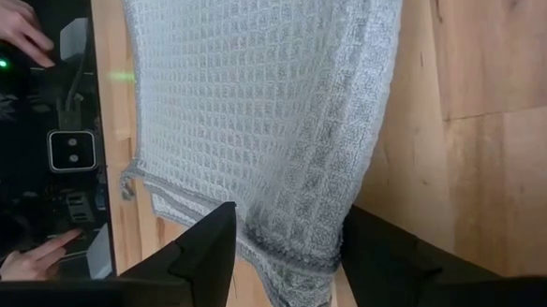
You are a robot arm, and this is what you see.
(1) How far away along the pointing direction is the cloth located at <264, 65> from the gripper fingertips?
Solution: 1.8 in
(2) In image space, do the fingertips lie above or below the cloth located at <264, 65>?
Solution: below
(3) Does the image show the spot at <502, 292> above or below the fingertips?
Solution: below
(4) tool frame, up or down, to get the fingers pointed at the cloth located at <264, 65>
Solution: up
